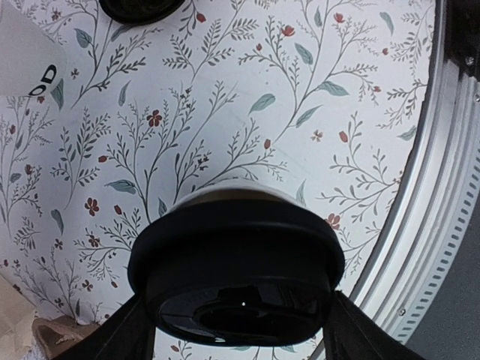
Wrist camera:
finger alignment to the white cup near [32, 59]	6.7 inches left and 4.3 inches up
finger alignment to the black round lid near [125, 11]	4.1 inches left and 5.6 inches up
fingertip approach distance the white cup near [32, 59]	4.4 inches
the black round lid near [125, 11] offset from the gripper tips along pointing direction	6.6 inches
